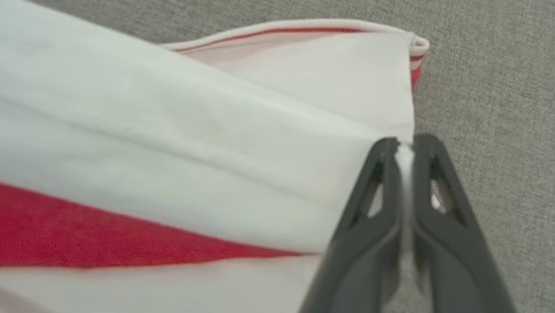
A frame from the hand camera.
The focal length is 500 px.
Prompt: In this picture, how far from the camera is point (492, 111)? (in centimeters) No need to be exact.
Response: 19 cm.

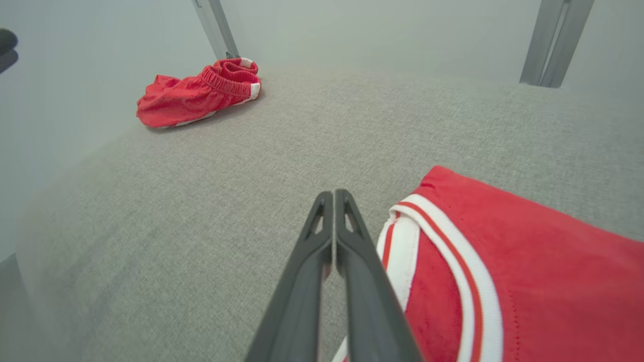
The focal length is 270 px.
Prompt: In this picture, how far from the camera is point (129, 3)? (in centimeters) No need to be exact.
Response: 72 cm.

